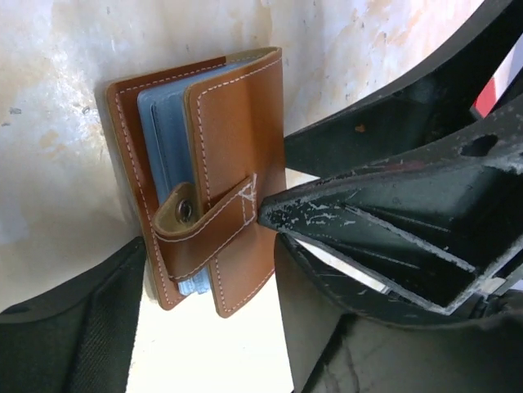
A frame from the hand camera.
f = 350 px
Measured from the fingertips, the card holder located at (x=203, y=233) is 19mm away.
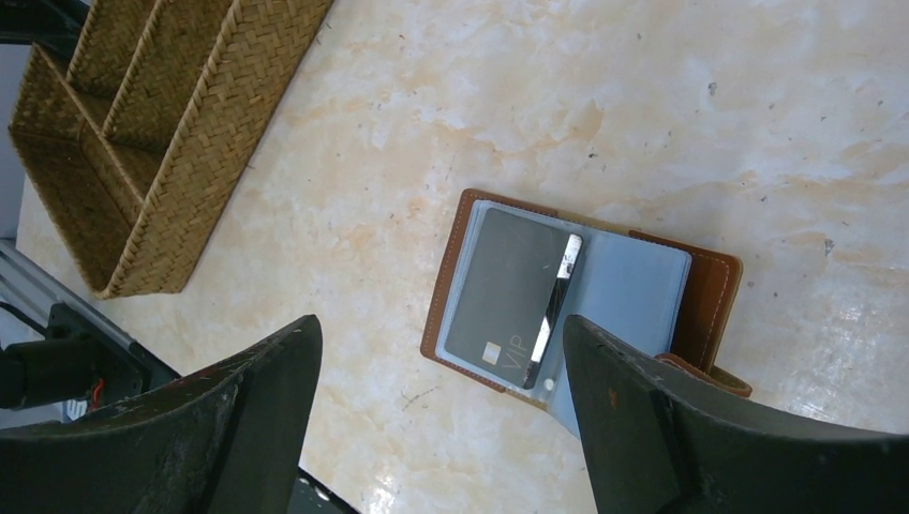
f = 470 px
Measured from the fingertips, the card holder located at (x=714, y=275) is 132mm away.
